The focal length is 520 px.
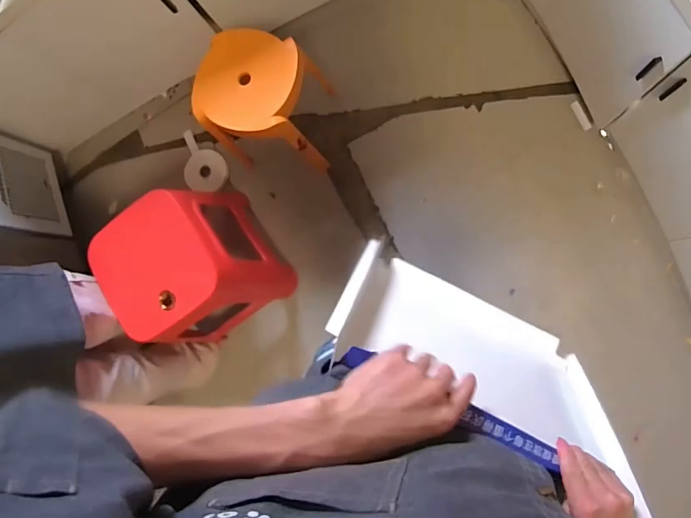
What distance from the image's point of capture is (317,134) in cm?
157.1

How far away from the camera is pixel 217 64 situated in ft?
3.773

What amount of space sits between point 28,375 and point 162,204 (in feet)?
1.590

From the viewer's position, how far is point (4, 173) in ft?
4.020

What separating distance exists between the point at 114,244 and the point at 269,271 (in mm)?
417

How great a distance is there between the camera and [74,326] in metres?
0.862

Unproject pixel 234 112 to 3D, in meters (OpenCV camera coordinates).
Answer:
(-0.255, -0.328, 1.123)

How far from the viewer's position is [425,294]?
28.91 inches

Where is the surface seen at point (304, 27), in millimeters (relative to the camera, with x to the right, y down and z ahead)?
(-140, -758, 1579)

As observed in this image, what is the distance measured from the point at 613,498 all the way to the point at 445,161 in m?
1.236

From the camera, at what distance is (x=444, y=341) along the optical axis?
0.671 metres

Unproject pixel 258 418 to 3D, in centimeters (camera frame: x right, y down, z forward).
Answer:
(-6.3, 11.7, 36.1)

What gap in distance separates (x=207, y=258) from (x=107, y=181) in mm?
813

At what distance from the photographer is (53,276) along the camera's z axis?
3.048 feet

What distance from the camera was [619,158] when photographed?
1.422m

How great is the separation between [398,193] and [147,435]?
4.165ft

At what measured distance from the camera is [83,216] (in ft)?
5.598
